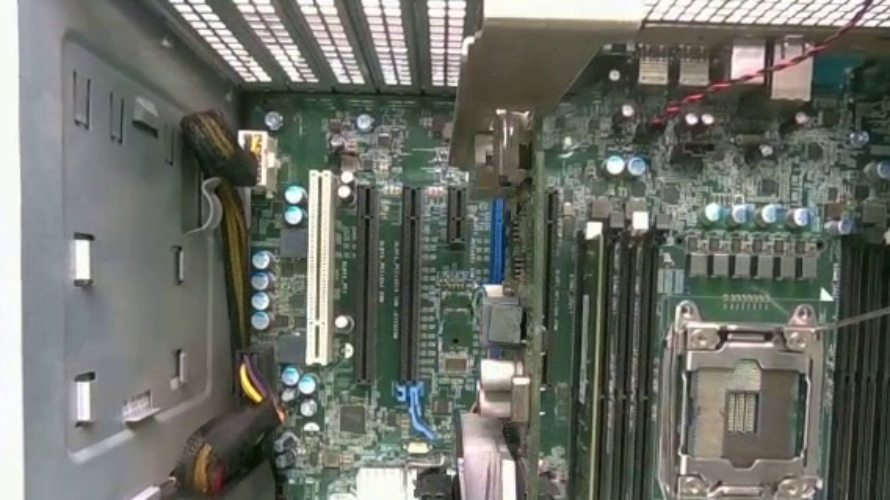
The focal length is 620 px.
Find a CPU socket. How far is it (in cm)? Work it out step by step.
Location: (741, 384)
Edges: (660, 408), (820, 412)
Span in the image = √((820 − 660)² + (412 − 408)²) = 160 px
Actual span ≈ 7.6 cm
Distance = focal length × actual span / span in the image = 620 × 7.6 / 160 = 29.4 cm
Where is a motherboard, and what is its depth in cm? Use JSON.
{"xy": [693, 246], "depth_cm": 28.3}
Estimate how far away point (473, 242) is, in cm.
28.2
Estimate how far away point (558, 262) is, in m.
0.282
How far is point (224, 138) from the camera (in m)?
0.214
